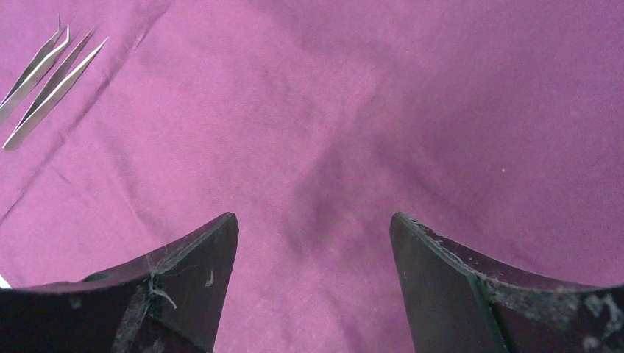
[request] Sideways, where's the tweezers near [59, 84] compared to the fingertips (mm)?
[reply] left by 218 millimetres
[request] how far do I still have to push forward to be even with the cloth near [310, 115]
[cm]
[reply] about 10 centimetres
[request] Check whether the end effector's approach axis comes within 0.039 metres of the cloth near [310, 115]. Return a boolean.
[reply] true
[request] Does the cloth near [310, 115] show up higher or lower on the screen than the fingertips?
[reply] higher
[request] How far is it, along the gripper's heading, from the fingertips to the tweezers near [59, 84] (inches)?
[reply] about 6 inches
